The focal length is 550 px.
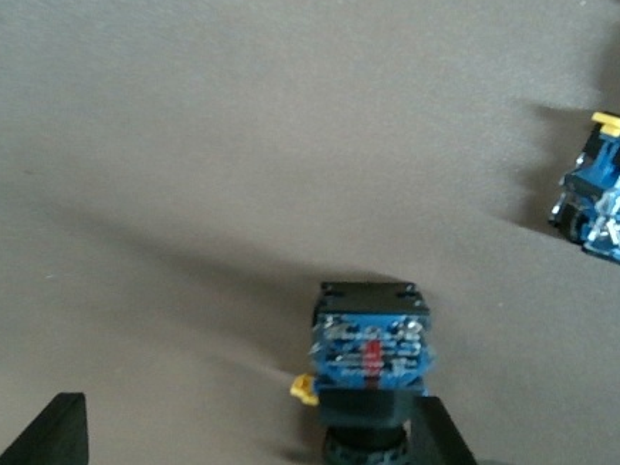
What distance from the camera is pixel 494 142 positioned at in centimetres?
17.7

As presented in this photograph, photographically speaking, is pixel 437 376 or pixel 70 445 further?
pixel 437 376

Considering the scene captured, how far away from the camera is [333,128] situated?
0.18 metres

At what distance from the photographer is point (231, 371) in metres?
0.20

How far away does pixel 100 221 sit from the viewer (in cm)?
18.6

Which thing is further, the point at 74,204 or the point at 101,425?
the point at 101,425

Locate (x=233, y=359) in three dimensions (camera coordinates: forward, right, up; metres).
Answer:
(0.198, -0.027, -0.045)

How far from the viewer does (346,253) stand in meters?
0.19

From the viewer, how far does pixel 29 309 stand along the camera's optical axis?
0.20 metres

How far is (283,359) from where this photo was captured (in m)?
0.20

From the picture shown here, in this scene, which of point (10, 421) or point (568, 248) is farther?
point (10, 421)

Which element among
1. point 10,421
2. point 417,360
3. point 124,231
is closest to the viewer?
point 417,360

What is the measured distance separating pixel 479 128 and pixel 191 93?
0.09 m

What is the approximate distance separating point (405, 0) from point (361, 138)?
43mm

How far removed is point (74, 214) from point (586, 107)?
0.559 feet

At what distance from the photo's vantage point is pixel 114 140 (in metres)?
0.18

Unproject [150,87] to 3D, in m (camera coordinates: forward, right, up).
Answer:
(0.175, -0.052, 0.047)

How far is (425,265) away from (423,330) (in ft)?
0.10

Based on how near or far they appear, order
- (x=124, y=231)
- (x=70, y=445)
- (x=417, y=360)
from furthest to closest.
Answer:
(x=124, y=231), (x=417, y=360), (x=70, y=445)

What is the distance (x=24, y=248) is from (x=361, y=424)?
0.13 meters

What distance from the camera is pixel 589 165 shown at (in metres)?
0.17

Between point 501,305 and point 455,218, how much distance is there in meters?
0.04

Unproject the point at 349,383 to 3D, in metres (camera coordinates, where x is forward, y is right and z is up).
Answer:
(0.169, 0.012, -0.046)
